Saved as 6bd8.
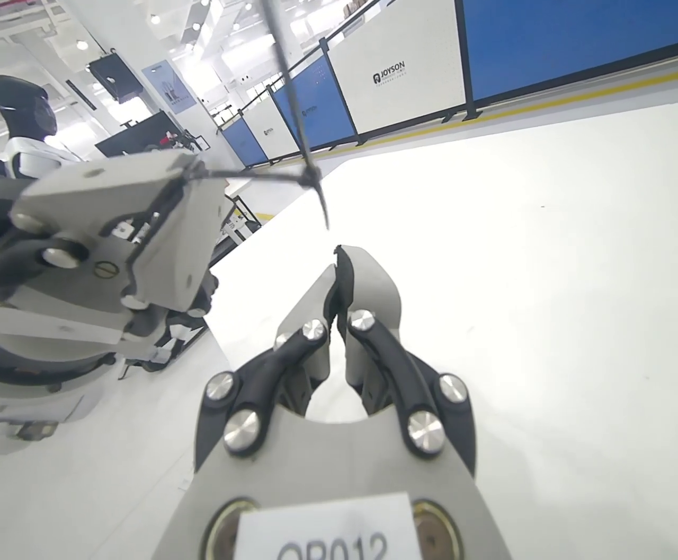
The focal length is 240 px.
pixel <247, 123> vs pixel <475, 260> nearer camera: pixel <475, 260>
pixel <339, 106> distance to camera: 260 cm
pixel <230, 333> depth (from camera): 36 cm
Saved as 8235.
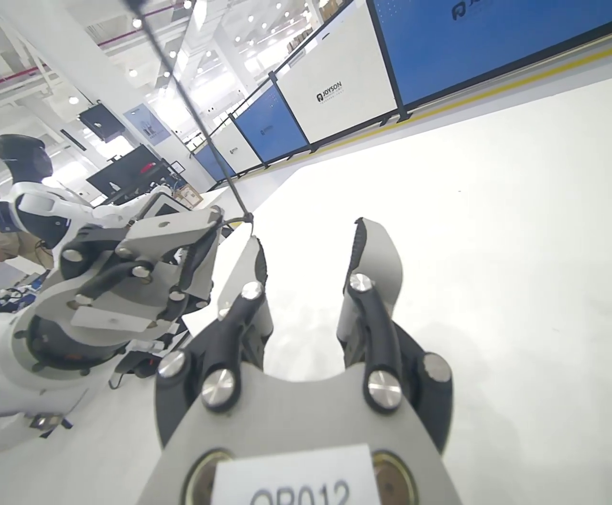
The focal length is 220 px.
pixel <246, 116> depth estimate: 299 cm
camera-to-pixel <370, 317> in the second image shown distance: 7 cm
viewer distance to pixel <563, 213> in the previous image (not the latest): 25 cm
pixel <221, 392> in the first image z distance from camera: 7 cm
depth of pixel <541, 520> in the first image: 12 cm
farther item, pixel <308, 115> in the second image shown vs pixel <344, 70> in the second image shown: pixel <308, 115> in the second image shown
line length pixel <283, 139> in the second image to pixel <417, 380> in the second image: 332 cm
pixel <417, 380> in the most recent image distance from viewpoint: 6 cm
